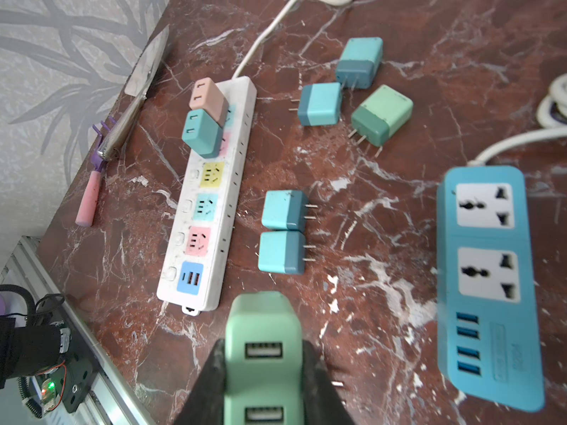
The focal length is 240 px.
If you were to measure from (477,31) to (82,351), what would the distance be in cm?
63.7

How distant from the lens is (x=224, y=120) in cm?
33.1

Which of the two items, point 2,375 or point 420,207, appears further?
point 2,375

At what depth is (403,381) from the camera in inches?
8.41

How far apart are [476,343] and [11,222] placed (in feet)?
2.657

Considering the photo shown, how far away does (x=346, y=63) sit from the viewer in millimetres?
292

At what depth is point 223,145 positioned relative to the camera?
32.3cm

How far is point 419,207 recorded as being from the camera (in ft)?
0.814

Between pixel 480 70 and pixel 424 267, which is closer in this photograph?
pixel 424 267

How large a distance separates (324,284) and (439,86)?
0.764 feet

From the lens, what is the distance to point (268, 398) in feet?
0.233

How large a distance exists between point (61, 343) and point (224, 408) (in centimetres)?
45.1

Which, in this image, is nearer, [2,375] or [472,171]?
[472,171]

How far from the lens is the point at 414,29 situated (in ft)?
1.000

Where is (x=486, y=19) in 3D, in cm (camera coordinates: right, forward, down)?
(21.4, 27.8, -19.1)

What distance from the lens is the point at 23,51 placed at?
0.425 m

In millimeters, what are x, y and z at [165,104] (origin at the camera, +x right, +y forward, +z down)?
(-228, 442, -194)
